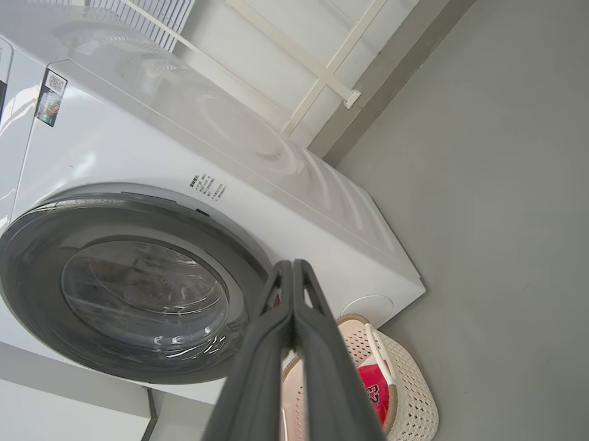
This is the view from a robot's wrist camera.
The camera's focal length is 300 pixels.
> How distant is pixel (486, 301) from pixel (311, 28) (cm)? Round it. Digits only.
117
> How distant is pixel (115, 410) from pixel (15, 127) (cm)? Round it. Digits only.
186
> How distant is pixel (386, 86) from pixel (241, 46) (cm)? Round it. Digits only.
58
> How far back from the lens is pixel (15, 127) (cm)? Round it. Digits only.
37
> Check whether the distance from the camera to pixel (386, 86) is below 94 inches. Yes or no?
yes
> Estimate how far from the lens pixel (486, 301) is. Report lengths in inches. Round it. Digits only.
20
